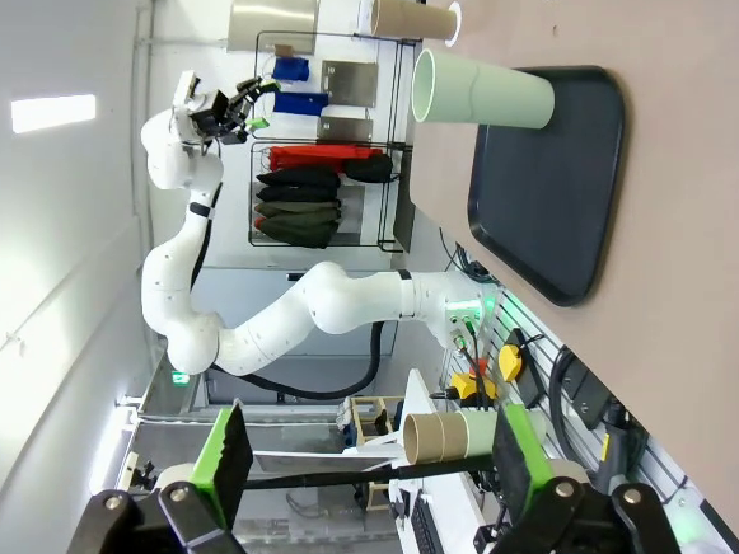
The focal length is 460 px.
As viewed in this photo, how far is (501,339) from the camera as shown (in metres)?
0.93

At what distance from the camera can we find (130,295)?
4099mm

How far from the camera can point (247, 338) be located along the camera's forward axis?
97.4 cm

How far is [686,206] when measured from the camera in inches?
12.26

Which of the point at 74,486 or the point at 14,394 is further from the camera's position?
the point at 74,486

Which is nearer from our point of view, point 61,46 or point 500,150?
point 500,150

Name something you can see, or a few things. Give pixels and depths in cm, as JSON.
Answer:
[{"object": "wall rack", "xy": [321, 186], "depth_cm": 416.9}]

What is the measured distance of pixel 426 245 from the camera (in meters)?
3.83

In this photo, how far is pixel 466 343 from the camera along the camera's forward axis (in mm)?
988

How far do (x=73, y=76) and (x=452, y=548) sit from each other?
3.36 meters

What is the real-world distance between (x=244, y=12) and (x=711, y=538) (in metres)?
4.51

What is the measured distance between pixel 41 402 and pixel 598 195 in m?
3.12

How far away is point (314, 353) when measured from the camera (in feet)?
17.53

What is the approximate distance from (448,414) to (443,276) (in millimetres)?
370

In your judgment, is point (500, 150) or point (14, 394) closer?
point (500, 150)

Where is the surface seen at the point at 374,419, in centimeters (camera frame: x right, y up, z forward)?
(4.0, -105.9, 329.5)

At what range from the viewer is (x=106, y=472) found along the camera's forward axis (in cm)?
321.8

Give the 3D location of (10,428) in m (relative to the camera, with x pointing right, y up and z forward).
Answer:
(-2.040, -0.851, 1.944)
